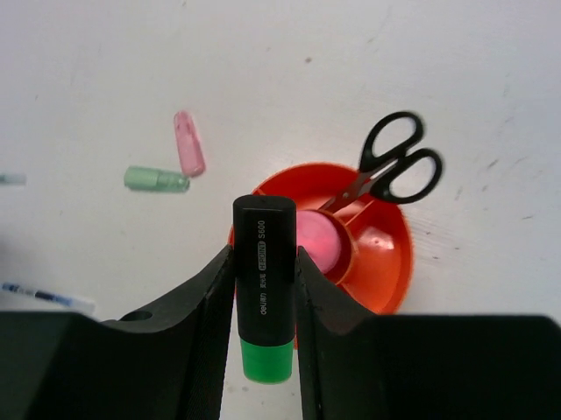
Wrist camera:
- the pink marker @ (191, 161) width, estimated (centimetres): 2.7
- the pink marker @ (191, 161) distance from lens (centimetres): 41.0
